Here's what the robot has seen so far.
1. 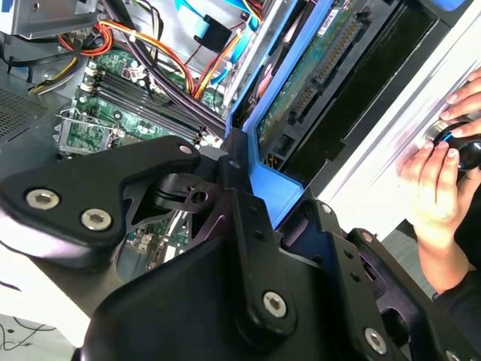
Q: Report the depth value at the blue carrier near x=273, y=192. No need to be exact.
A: about 0.13 m
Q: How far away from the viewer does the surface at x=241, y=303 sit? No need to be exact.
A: about 0.06 m
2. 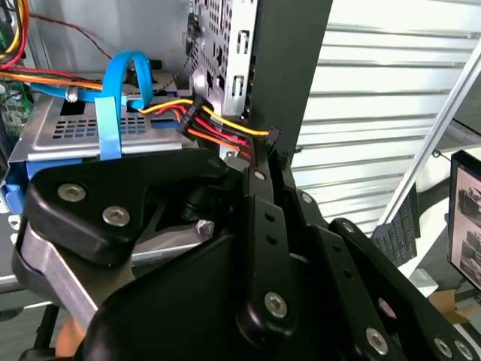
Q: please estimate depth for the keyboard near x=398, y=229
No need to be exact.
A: about 0.85 m
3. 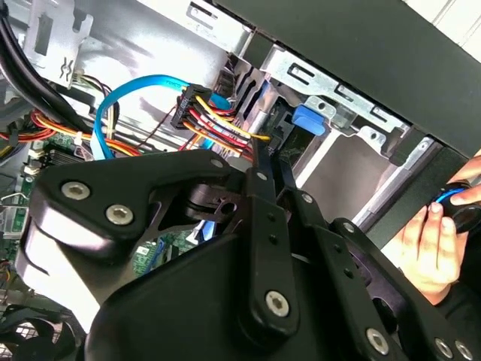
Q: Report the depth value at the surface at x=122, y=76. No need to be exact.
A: about 0.28 m
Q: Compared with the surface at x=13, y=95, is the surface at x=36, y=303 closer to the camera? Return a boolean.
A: false
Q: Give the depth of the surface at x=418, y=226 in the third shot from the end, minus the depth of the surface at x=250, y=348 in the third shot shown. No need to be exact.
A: 0.41 m
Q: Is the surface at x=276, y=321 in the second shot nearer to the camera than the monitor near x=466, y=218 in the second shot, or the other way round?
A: the surface at x=276, y=321 in the second shot
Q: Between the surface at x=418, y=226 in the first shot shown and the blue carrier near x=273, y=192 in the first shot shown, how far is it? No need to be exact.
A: about 0.44 m
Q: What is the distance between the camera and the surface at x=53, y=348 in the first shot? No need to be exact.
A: about 1.84 m
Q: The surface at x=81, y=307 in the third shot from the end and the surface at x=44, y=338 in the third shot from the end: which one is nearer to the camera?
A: the surface at x=81, y=307 in the third shot from the end
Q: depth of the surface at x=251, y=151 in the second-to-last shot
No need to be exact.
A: about 0.14 m
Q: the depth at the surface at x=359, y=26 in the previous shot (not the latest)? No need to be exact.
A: about 0.34 m
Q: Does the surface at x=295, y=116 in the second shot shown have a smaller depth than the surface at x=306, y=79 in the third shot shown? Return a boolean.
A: false
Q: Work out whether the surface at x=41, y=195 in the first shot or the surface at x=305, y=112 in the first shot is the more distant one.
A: the surface at x=305, y=112 in the first shot
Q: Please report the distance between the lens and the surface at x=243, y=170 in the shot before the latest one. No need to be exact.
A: about 0.13 m
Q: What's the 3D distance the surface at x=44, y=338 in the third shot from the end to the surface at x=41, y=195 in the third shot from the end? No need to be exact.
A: about 2.29 m
